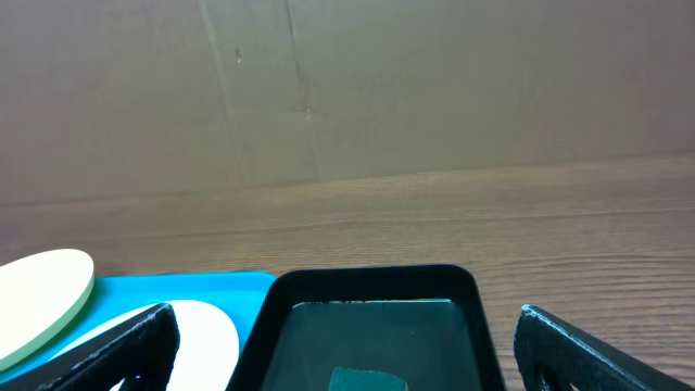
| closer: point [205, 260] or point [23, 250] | Point [205, 260] |
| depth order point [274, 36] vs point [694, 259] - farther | Point [274, 36] |
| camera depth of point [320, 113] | 60.8 centimeters |
